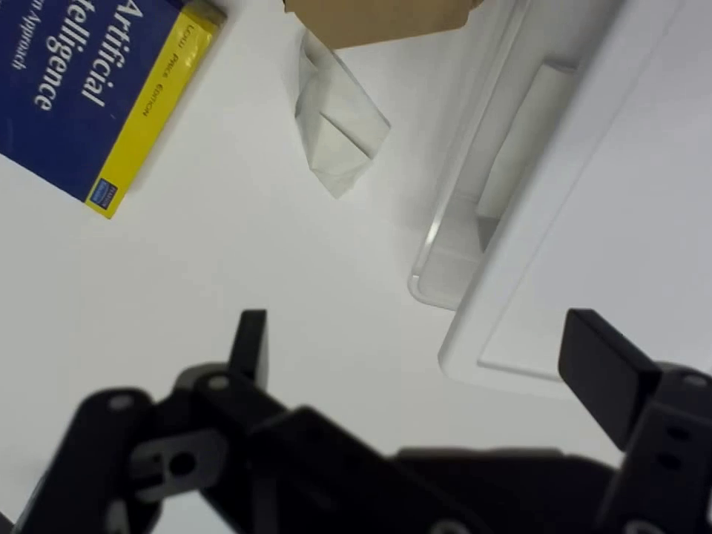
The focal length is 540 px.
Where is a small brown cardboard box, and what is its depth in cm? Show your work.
Pixel: (351, 23)
Endpoints: (304, 24), (463, 24)
Size in the image = 463 - 304 = 159 px
Actual size: about 9.5 cm
Depth = focal length * actual size / size in the image = 540 * 9.5 / 159 = 32.3 cm
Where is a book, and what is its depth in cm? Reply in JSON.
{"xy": [54, 76], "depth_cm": 37.8}
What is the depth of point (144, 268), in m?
0.529
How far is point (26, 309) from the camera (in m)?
0.581
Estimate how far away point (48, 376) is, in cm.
64.3
